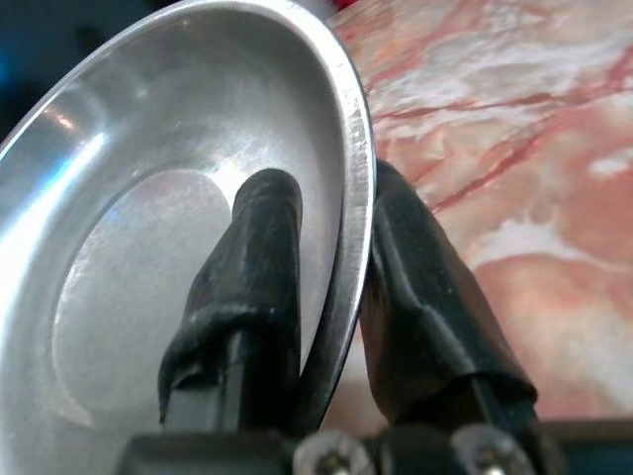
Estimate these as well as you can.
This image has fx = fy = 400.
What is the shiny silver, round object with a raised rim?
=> It is a metal dish, like a shallow bowl or plate.
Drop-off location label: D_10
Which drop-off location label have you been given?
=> The drop-off location label is D_10.
distance from camera to point (277,113)? Measure in cm. Leave out the unit.
=> 13.1
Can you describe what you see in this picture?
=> Two black gripper fingers are pinching the rim of a shiny metal dish, tilted up beside a pink and white marble-patterned surface.
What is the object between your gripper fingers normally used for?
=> Holding or serving food
